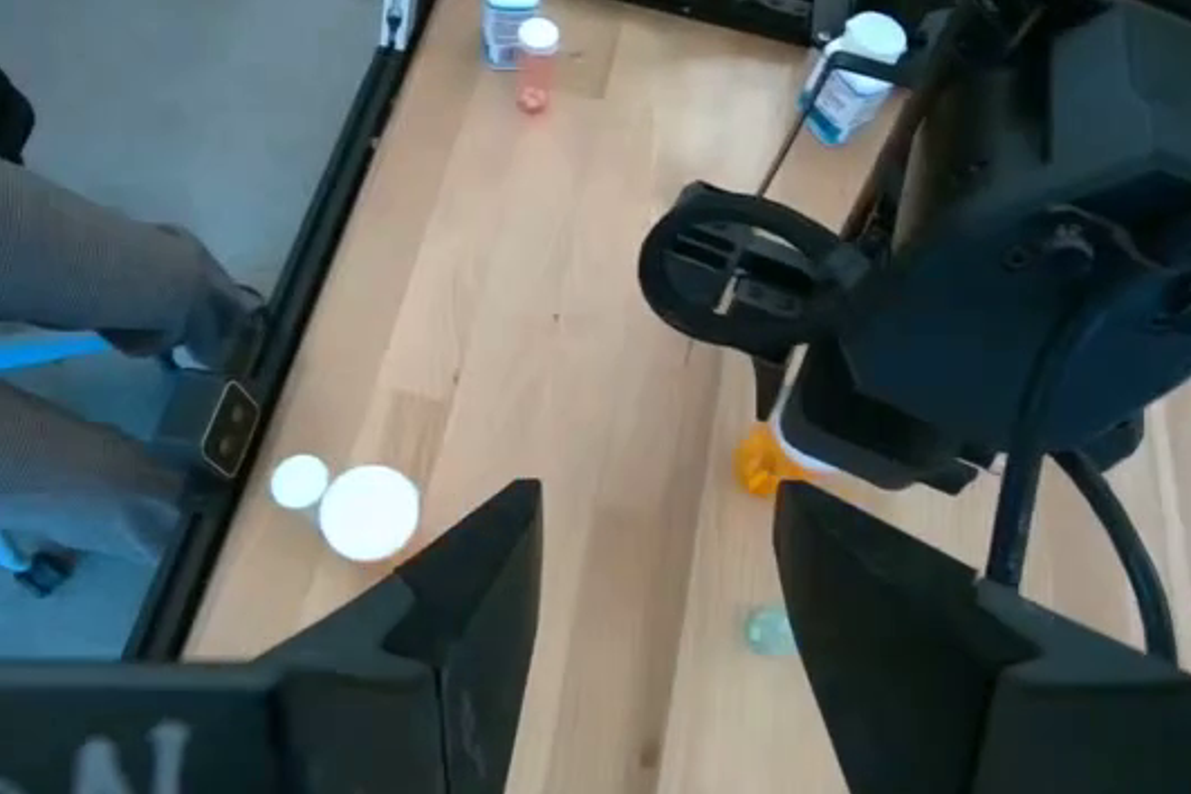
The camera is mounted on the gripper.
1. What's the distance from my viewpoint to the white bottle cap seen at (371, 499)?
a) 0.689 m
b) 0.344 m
b)
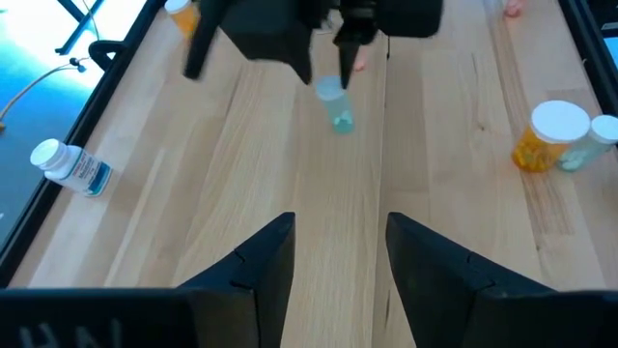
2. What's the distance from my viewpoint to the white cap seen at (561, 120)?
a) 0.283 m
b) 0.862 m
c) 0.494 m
a)
